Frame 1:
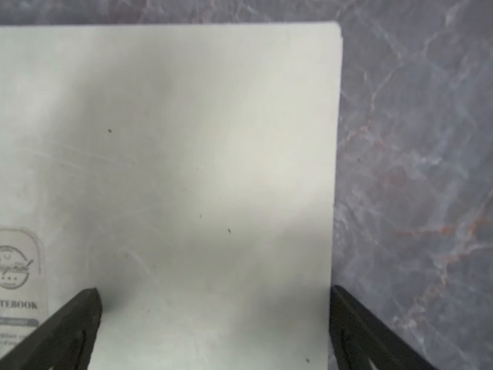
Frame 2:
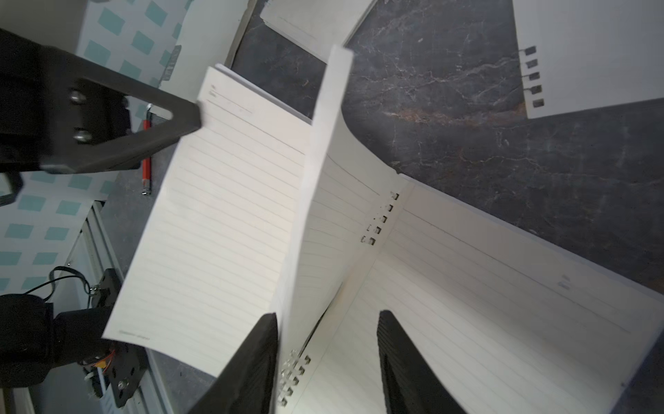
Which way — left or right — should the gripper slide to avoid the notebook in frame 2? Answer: left
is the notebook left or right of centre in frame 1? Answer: left
